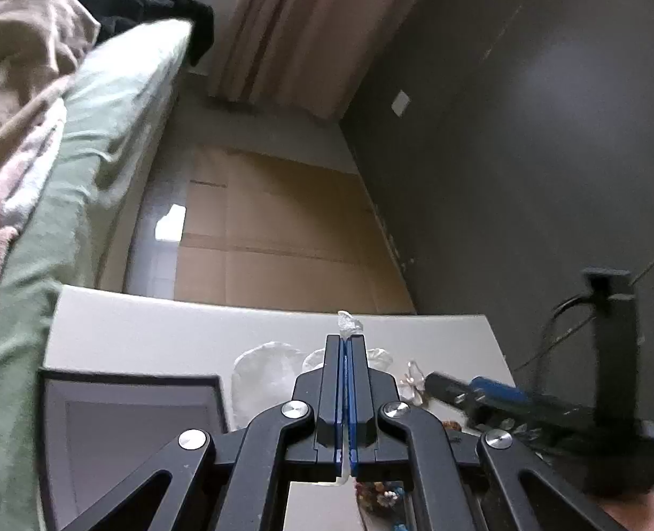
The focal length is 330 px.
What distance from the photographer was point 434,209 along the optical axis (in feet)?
3.136

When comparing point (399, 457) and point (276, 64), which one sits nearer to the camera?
point (399, 457)

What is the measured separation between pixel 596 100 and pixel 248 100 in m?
1.326

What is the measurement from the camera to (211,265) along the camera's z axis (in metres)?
0.808

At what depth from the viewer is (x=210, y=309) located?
24.4 centimetres

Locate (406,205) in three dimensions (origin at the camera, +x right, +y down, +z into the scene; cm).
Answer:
(27.0, -20.3, 107.9)

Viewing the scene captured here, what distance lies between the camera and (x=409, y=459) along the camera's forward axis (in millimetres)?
67

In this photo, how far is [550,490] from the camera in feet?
0.147

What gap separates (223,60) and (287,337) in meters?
1.330

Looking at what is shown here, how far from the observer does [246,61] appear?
1.150 metres

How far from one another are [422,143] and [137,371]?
106.4cm

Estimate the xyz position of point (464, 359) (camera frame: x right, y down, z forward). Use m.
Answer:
(0.143, 0.100, 0.315)

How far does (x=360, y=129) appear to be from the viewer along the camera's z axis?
1416mm

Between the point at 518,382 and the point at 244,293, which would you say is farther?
the point at 244,293

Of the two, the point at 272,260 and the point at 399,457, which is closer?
the point at 399,457

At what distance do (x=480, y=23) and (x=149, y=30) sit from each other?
0.991 m

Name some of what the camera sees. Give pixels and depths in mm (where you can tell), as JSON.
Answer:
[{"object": "clear plastic bag", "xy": [349, 323]}, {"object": "grey open box", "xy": [126, 422], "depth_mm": 155}, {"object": "grey wall", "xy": [581, 129], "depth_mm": 521}, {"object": "white table", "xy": [153, 332], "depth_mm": 212}]

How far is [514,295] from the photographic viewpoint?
679mm
